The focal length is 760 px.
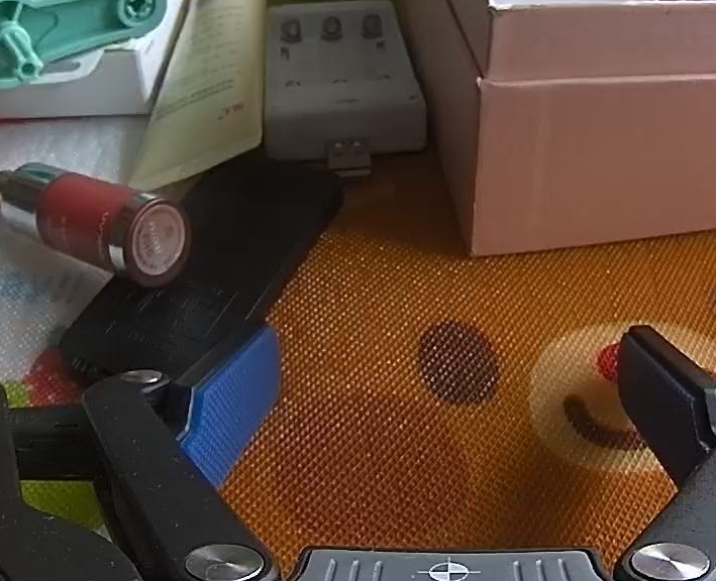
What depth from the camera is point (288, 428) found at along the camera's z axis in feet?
0.522

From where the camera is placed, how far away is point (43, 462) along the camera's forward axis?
0.300 feet

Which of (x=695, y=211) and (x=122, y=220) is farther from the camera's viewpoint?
(x=695, y=211)

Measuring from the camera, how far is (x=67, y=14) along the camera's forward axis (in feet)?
0.718

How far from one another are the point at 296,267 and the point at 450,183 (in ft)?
0.161

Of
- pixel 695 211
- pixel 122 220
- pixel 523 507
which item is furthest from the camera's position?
pixel 695 211

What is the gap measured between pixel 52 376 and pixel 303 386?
2.38 inches

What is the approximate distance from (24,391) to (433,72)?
0.146 meters

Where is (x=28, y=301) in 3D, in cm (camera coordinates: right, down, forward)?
(-8.7, 0.5, 18.6)

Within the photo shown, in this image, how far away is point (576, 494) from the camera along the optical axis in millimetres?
143

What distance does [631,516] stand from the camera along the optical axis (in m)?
0.139

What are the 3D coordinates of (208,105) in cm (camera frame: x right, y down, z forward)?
(-4.5, -5.4, 21.9)

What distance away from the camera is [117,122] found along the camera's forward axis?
0.803ft

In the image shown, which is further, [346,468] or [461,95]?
[461,95]

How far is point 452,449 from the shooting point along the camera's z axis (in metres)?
0.154

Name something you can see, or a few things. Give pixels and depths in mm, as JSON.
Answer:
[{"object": "red bottle", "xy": [95, 222], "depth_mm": 170}, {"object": "black case", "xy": [212, 270], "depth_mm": 184}, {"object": "white charger", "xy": [341, 77], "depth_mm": 229}, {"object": "cream tube", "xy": [205, 61], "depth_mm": 232}, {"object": "green crank", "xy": [60, 25], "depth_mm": 219}, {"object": "play mat", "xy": [445, 283], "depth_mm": 187}]

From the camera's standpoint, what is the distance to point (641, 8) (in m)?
0.146

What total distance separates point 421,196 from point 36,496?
0.130 m
